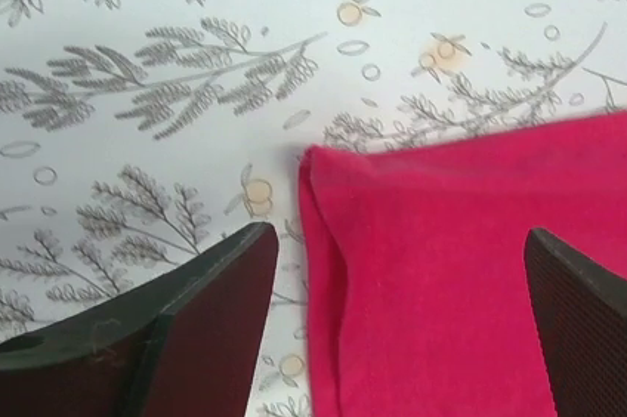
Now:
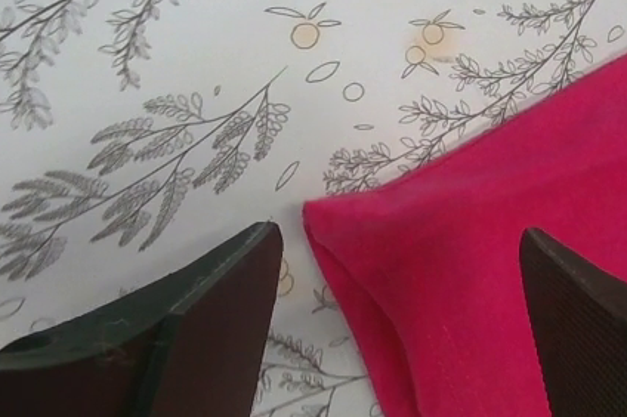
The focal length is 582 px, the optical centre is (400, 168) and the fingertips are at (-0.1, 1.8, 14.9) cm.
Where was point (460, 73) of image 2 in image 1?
[456, 87]
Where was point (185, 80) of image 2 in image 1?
[241, 13]
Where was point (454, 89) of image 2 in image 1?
[447, 98]
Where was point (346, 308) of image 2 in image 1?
[310, 243]
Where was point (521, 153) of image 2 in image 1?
[483, 165]
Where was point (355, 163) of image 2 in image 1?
[353, 128]
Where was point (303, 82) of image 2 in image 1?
[335, 50]
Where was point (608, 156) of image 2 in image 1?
[544, 190]
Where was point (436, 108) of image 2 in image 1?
[429, 108]
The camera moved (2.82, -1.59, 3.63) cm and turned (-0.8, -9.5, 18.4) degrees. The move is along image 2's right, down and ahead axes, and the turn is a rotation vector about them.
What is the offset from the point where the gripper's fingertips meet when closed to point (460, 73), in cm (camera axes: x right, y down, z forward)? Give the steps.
In image 1: (456, 87)
Lens distortion: small
With the camera's turn undone = (456, 87) rotated by (0.8, 9.5, -18.4) degrees = (523, 47)
Shift in x = 523 - 460 = 63 px
Pixels from centre = 523 - 400 = 123 px
Depth = (focal length × move right - pixels from centre × move ahead) / shift = (582 × 2.82 - 123 × 3.63) / 63 = (1641.24 - 446.49) / 63 = 1194.75 / 63 = 19.0 cm
Right of the camera = (x - centre x) × depth / focal length = (460 - 400) × 19.0 / 582 = 2.0 cm
Down from the camera = (y - centre y) × depth / focal length = (73 - 168) × 19.0 / 582 = -3.1 cm
Offset = (right, down, depth) - fingertips = (2.0, -3.1, 19.0) - (-0.1, 1.8, 14.9) = (2.1, -4.9, 4.1) cm
Between the fingers? no
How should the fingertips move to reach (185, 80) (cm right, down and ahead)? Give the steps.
In image 1: (241, 13)
Lens distortion: small
With the camera's turn undone = (241, 13) rotated by (0.8, 9.5, -18.4) degrees = (299, 51)
Shift in x = 299 - 185 = 114 px
Pixels from centre = 299 - 400 = -101 px
Depth = (focal length × move right - pixels from centre × move ahead) / shift = (582 × 2.82 - (-101) × 3.63) / 114 = (1641.24 - (-366.63)) / 114 = 2007.87 / 114 = 17.6 cm
Right of the camera = (x - centre x) × depth / focal length = (185 - 400) × 17.6 / 582 = -6.5 cm
Down from the camera = (y - centre y) × depth / focal length = (80 - 168) × 17.6 / 582 = -2.7 cm
Offset = (right, down, depth) - fingertips = (-6.5, -2.7, 17.6) - (-0.1, 1.8, 14.9) = (-6.4, -4.5, 2.7) cm
Between the fingers? no
